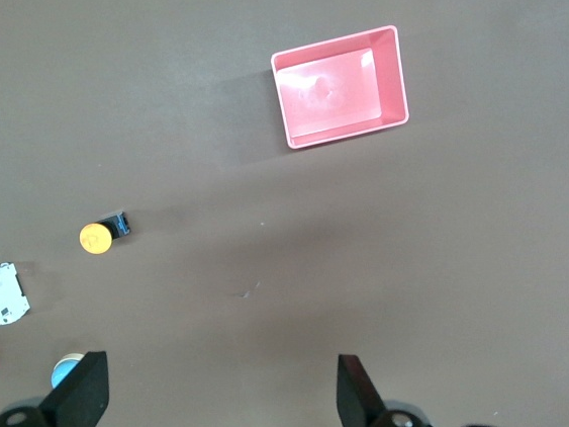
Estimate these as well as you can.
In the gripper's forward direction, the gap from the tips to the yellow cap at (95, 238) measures thirty-one centimetres.
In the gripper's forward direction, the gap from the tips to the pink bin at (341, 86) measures thirty-seven centimetres.
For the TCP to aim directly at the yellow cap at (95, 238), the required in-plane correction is eighteen centimetres left and zero centimetres up.
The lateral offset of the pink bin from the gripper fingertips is thirteen centimetres right.
